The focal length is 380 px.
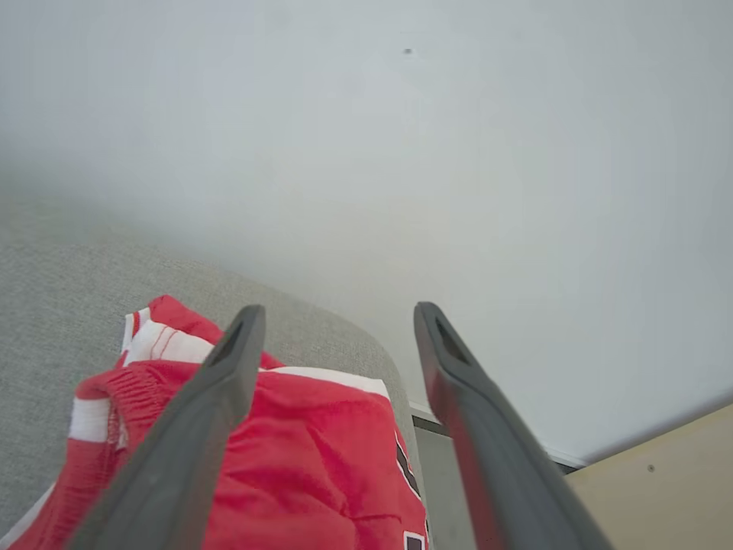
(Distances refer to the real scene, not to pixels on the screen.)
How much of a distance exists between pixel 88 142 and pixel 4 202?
162mm

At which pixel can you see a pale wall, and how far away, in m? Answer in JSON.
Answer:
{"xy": [474, 152], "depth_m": 0.405}

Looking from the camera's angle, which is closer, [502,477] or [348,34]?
[502,477]

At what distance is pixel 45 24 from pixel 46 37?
0.036 feet

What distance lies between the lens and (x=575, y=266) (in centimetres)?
49.4

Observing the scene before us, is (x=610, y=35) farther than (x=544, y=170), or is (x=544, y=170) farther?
(x=544, y=170)

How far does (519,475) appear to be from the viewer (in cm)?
6.2

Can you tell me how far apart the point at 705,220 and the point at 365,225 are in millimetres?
413

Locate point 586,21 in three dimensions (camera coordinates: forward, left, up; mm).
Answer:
(340, -192, 221)

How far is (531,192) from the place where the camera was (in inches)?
17.04

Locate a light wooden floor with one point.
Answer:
[726, 457]

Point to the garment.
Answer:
(290, 457)

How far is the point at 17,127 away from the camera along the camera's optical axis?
14.47 inches

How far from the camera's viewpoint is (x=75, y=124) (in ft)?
1.215

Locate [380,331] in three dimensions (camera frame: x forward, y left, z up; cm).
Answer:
(55.2, -2.1, -8.5)

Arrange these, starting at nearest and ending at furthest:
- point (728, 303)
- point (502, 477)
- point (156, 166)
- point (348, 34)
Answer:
point (502, 477) → point (348, 34) → point (156, 166) → point (728, 303)

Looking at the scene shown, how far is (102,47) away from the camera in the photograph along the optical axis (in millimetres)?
335

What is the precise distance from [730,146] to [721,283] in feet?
0.702

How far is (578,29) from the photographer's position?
1.125ft

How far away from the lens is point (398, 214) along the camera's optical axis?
443mm
